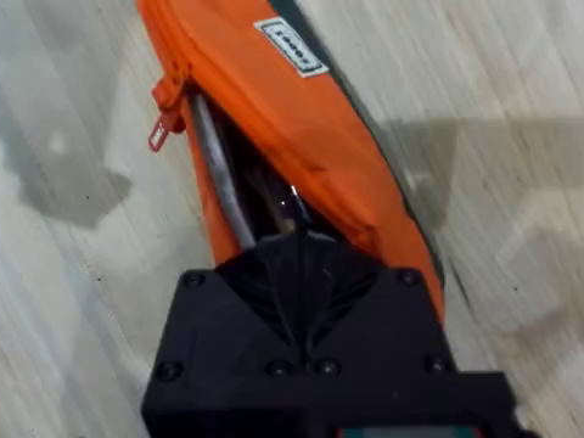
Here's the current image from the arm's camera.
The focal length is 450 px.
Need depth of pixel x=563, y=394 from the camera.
0.252 meters
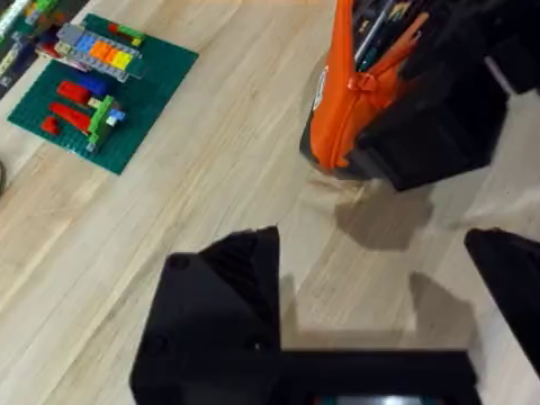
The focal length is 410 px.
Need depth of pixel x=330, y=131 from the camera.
0.335 meters
